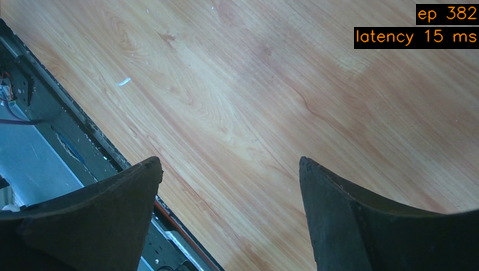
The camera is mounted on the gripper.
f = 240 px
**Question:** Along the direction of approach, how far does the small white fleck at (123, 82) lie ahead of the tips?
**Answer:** 16.6 cm

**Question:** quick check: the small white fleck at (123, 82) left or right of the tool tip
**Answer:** Left

